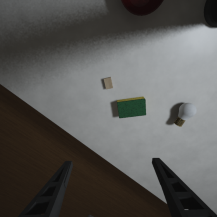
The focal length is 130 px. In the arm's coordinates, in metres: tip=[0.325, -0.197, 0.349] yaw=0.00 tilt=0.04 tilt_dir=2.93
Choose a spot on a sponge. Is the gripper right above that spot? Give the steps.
Sponge: at (131, 107)
Where the gripper would land: (113, 80)
Offset right in the image ≈ 0.056 m
Offset up in the image ≈ -0.079 m
Image right, in the arm's axes = (cos(yaw), sin(yaw)) = (cos(0.00), sin(0.00)) = (1.000, 0.000)
Image up, in the arm's axes = (-sin(yaw), cos(yaw)) = (0.000, 1.000)
Move = offset right × image right + offset up × image up = 0.056 × (1.000, 0.000) + (-0.079) × (0.000, 1.000) = (0.056, -0.079) m
New position = tip + move = (0.325, -0.197) + (0.056, -0.079) = (0.381, -0.276) m
Length of the move = √(0.056² + (-0.079)²) = 0.097 m
Lined up (within 0.02 m)? 0.097 ≥ 0.02, so no
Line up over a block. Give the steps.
Block: at (108, 83)
Where the gripper would land: (113, 80)
Offset right in the image ≈ -0.014 m
Offset up in the image ≈ -0.005 m
Image right, in the arm's axes = (cos(yaw), sin(yaw)) = (cos(0.00), sin(0.00)) = (1.000, 0.000)
Image up, in the arm's axes = (-sin(yaw), cos(yaw)) = (0.000, 1.000)
Move = offset right × image right + offset up × image up = -0.014 × (1.000, 0.000) + (-0.005) × (0.000, 1.000) = (-0.014, -0.005) m
New position = tip + move = (0.325, -0.197) + (-0.014, -0.005) = (0.311, -0.202) m
Length of the move = √((-0.014)² + (-0.005)²) = 0.015 m
Lined up already (within 0.02 m)? 0.015 < 0.02, so yes
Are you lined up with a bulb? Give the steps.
Bulb: at (185, 113)
Where the gripper would land: (113, 80)
Offset right in the image ≈ 0.211 m
Offset up in the image ≈ -0.096 m
Image right, in the arm's axes = (cos(yaw), sin(yaw)) = (cos(0.00), sin(0.00)) = (1.000, 0.000)
Image up, in the arm's axes = (-sin(yaw), cos(yaw)) = (0.000, 1.000)
Move = offset right × image right + offset up × image up = 0.211 × (1.000, 0.000) + (-0.096) × (0.000, 1.000) = (0.211, -0.096) m
New position = tip + move = (0.325, -0.197) + (0.211, -0.096) = (0.536, -0.293) m
Length of the move = √(0.211² + (-0.096)²) = 0.232 m
Lined up (within 0.02 m)? 0.232 ≥ 0.02, so no
